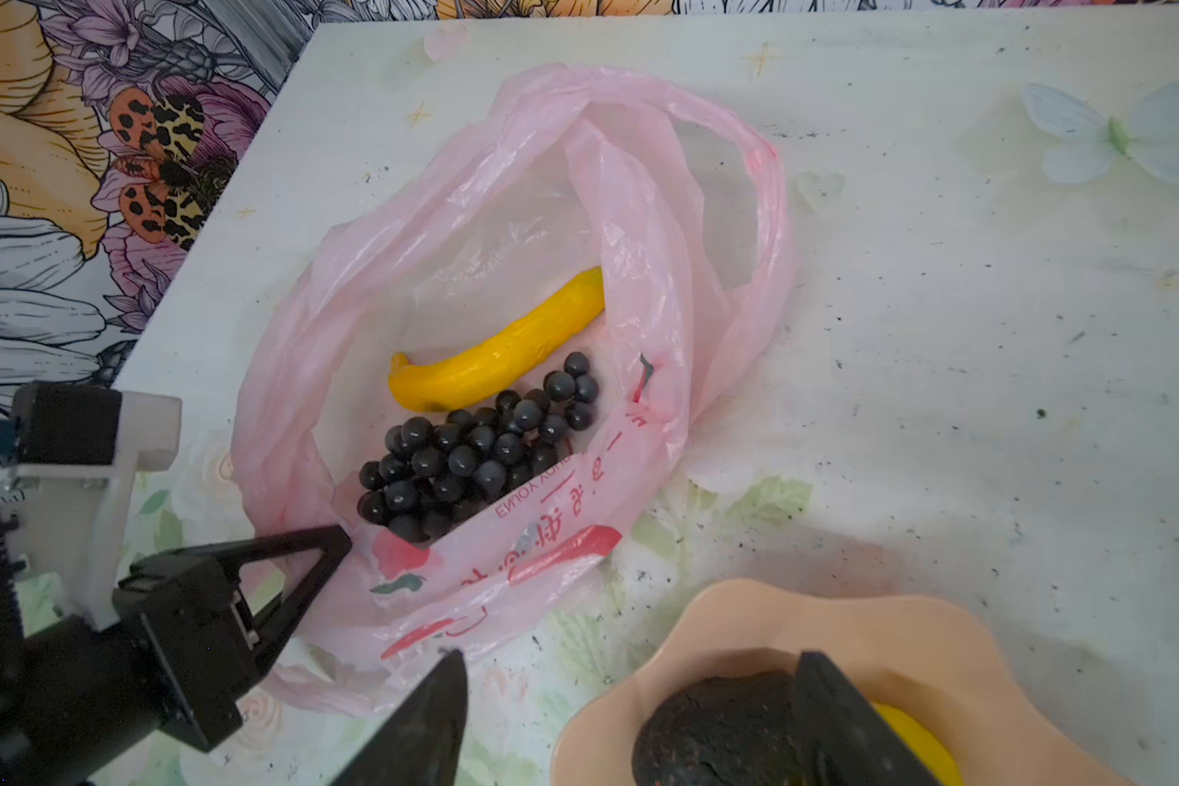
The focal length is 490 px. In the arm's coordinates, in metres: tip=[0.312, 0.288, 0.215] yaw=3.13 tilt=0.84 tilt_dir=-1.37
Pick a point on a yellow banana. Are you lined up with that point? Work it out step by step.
Yellow banana: at (502, 349)
Going straight down, the gripper lands at: (698, 629)
Error right in the image ≈ -0.124 m
Error up in the image ≈ 0.160 m
Image right, in the arm's axes = (cos(yaw), sin(yaw)) = (cos(3.13), sin(3.13)) = (-1.000, 0.012)
Image up, in the arm's axes = (-sin(yaw), cos(yaw)) = (-0.012, -1.000)
Move = error right * image right + error up * image up = -0.124 * (-1.000, 0.012) + 0.160 * (-0.012, -1.000) = (0.122, -0.161) m
Goal = tip + move = (0.312, 0.288) + (0.122, -0.161) = (0.434, 0.127) m
Distance to move = sqrt(0.122^2 + (-0.161)^2) = 0.202 m
Lined up (within 0.02 m)? 0.202 >= 0.02, so no
